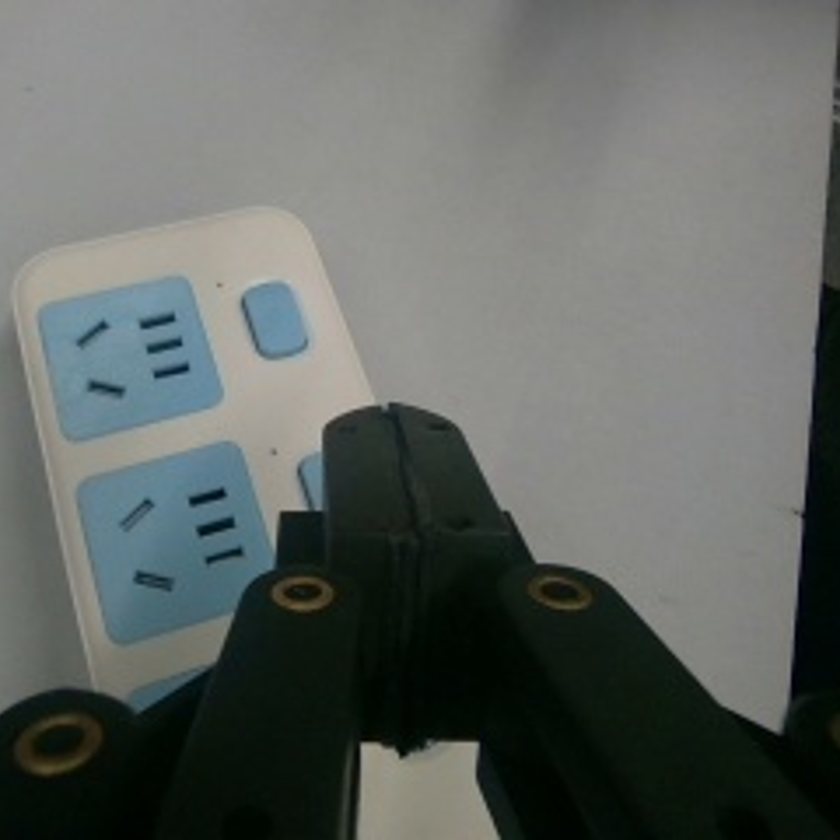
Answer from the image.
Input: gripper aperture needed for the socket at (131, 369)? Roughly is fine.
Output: 33 millimetres
